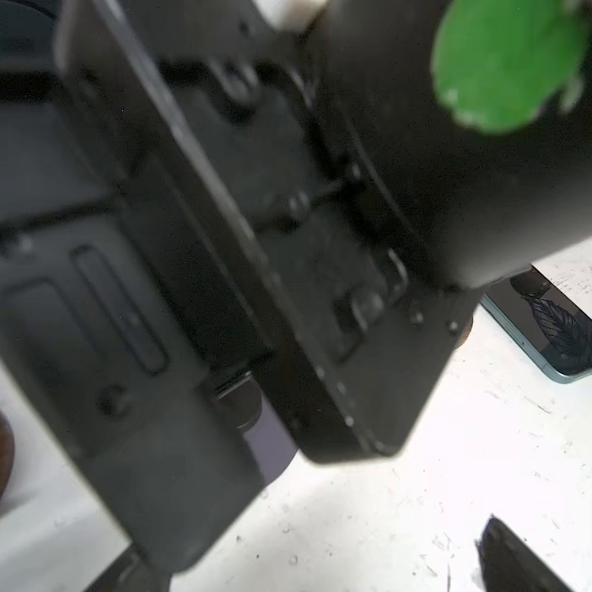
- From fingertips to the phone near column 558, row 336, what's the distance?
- Something like 9.8in.
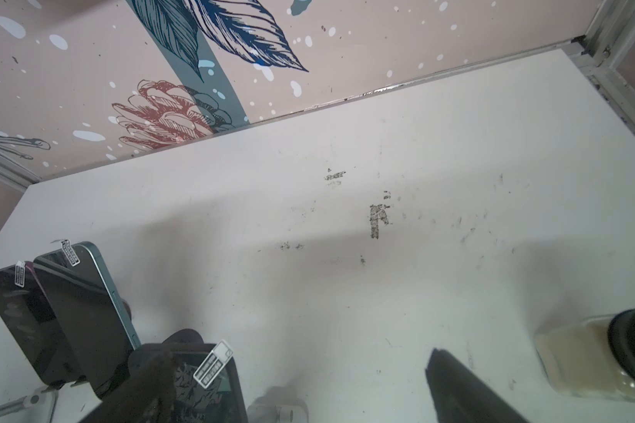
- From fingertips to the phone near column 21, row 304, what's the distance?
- Something like 14.8in.
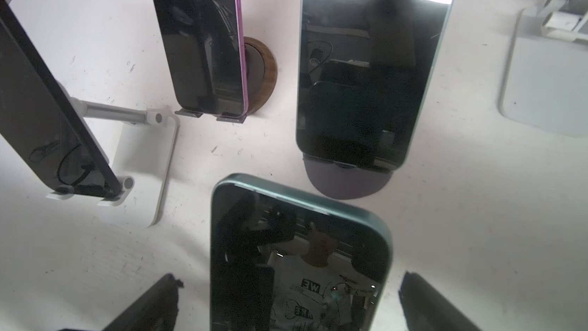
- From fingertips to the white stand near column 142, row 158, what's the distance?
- Something like 9.0in.
